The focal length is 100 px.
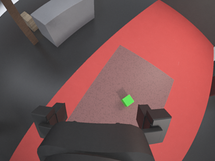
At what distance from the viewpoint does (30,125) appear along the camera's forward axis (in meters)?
1.040

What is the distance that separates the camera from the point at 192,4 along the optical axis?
53.7 cm

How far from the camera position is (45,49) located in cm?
136.9

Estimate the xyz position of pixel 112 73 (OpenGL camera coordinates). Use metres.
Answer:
(0.024, 0.031, -0.474)

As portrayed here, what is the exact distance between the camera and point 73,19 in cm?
125.4

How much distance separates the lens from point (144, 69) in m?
0.492

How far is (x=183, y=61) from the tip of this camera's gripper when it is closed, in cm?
65.3

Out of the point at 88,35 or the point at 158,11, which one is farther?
the point at 88,35

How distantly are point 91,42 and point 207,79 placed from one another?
4.683 ft

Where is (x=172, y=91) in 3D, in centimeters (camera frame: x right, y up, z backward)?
(33.3, -5.8, -46.8)

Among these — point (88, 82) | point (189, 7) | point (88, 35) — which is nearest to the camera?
point (88, 82)

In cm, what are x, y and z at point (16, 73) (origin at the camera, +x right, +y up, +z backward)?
(-144.9, 12.0, -123.0)

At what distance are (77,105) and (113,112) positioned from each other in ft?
0.513

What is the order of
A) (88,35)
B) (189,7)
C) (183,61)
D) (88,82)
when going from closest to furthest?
(88,82)
(183,61)
(189,7)
(88,35)

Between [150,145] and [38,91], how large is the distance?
1.370 m

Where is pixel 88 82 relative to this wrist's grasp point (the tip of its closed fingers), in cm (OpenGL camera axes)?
(-7.3, 3.1, -32.8)

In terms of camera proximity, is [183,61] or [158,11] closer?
[183,61]

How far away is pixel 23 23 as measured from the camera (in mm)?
943

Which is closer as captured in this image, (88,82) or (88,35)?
(88,82)

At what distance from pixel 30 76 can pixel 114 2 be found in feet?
6.931

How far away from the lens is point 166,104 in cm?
44.7

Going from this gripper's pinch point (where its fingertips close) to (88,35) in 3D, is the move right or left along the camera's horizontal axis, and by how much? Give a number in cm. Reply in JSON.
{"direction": "left", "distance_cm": 28.5}

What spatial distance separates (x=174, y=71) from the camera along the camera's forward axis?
50.2 cm

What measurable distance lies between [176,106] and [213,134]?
205.8 centimetres

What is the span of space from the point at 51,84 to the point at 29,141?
97.0 centimetres

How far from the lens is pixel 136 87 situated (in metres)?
0.462
